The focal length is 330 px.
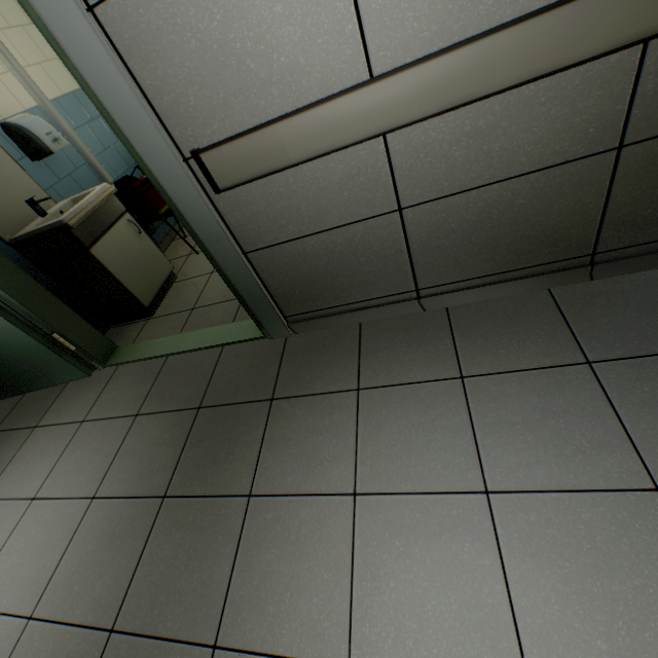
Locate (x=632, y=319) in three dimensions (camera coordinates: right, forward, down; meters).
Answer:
(1.33, 1.44, -0.04)

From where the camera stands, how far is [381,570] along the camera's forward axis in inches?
45.4

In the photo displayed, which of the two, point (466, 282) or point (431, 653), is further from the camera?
point (466, 282)

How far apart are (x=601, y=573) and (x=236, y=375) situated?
1.82 m

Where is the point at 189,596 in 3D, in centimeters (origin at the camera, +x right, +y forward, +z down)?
(-55, 131, 107)

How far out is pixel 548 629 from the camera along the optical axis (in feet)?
3.05

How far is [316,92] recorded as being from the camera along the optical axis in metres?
1.18

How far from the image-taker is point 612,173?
4.23 ft

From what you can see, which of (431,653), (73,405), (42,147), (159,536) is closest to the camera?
(431,653)

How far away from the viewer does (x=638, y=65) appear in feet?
3.45

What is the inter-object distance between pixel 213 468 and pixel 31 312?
1.74 m

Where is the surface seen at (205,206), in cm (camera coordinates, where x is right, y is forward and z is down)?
(-57, 151, -57)

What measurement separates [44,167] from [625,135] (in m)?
3.95

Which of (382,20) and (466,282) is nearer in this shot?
(382,20)

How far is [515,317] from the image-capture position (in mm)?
1651

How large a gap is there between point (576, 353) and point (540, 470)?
562mm

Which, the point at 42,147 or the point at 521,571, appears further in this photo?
the point at 42,147

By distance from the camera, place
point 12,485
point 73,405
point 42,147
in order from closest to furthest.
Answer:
point 12,485 < point 73,405 < point 42,147

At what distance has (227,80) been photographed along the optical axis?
3.87 ft

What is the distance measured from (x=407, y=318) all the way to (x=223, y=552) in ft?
4.72

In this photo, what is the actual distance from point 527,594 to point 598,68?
65.6 inches

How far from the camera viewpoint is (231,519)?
146 centimetres

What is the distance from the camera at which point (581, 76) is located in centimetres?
108
